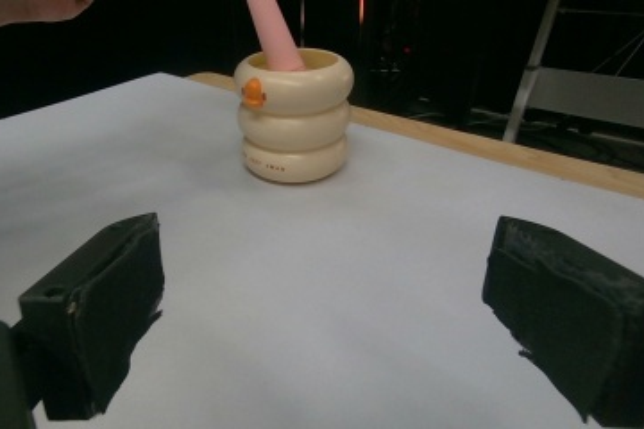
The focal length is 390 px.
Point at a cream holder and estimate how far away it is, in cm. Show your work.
Pixel: (294, 113)
Endpoints: (238, 115), (349, 115)
Span in pixels = 349 - 238 = 111 px
Real span: about 9.5 cm
Depth = focal length * real span / span in pixels = 390 * 9.5 / 111 = 33.4 cm
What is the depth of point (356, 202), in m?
0.325
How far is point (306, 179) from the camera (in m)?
0.342
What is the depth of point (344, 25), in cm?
159.0
